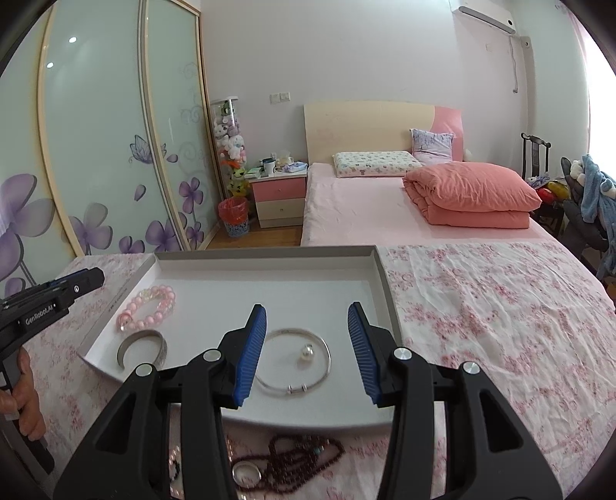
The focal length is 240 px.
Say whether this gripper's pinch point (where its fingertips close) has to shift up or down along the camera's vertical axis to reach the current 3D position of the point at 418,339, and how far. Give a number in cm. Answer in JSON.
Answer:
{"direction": "down", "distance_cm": 4.9}

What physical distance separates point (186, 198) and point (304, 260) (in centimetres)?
163.4

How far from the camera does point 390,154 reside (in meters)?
1.746

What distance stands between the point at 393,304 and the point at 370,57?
2.213 m

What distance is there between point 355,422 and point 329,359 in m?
0.061

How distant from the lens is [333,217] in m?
1.119

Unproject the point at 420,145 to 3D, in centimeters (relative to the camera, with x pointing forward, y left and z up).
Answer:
(172.5, -96.9, 89.4)

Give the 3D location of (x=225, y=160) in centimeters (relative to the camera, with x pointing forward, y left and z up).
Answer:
(189.2, 72.1, 77.8)

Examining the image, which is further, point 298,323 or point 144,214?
point 144,214

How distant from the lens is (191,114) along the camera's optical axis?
155.7 cm

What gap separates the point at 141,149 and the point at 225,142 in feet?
2.724

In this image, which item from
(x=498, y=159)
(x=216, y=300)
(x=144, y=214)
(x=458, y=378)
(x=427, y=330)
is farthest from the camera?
(x=498, y=159)

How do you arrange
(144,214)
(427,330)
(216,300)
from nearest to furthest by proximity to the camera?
(427,330)
(216,300)
(144,214)

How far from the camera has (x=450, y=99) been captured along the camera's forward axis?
161.5 cm

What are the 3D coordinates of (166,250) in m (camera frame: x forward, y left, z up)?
(1.381, 0.934, -0.005)

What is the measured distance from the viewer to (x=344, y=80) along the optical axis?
64.86 inches

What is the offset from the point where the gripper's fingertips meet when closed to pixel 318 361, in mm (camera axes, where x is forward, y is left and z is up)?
(62, -9, -61)

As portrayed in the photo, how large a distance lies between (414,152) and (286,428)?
212.3cm

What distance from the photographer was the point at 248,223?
2018 mm

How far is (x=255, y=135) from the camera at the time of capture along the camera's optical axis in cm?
194.5

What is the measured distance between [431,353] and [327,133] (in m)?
1.987

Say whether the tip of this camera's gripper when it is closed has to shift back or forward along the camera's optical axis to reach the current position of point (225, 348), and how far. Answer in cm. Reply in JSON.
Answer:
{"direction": "back", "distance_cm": 4.9}

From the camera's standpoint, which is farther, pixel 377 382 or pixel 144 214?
pixel 144 214

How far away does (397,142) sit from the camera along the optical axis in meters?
1.834

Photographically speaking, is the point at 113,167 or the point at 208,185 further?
the point at 208,185

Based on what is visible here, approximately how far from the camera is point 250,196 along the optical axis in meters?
1.999

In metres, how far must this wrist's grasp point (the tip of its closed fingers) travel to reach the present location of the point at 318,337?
0.093
